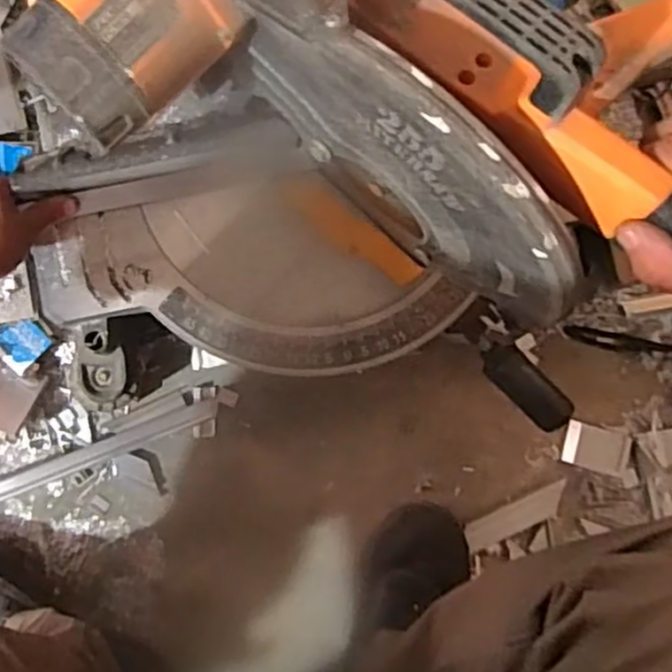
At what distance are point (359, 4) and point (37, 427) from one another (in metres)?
0.520

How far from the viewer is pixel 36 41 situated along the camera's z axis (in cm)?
35.1

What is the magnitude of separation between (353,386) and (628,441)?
0.277 metres

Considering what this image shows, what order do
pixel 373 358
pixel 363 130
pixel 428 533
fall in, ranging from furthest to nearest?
pixel 428 533
pixel 373 358
pixel 363 130

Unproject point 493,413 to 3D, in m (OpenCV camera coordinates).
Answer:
(0.149, 0.073, 0.775)

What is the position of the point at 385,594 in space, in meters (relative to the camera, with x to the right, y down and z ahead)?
(0.035, 0.232, 0.702)

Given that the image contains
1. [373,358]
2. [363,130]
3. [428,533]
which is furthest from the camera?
[428,533]

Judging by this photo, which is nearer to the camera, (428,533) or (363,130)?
(363,130)

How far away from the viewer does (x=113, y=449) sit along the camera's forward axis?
705 millimetres

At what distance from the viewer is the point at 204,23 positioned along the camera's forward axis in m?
0.382

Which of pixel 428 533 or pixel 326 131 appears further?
pixel 428 533

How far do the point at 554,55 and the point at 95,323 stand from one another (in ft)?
1.337

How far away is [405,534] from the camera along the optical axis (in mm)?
718

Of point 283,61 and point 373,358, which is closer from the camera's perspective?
point 283,61

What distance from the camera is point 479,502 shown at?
0.775 metres

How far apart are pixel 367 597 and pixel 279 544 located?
9.9cm

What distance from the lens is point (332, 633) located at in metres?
0.751

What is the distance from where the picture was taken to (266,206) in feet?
1.969

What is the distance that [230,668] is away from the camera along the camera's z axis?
2.441 feet

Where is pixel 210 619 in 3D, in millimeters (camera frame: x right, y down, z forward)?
(-138, 284, 745)

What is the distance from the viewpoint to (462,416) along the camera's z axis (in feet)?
2.520

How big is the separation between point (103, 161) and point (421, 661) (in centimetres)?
45.4

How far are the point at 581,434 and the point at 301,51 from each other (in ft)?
1.760
